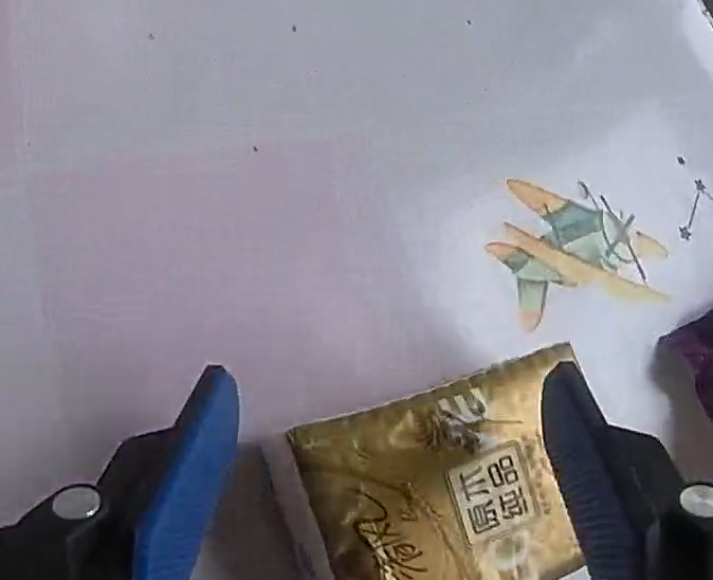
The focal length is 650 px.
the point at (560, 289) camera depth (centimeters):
18.9
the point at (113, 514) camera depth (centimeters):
8.0
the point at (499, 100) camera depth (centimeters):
20.5
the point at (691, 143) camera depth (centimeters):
23.5
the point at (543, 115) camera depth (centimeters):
21.0
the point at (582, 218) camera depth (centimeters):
20.0
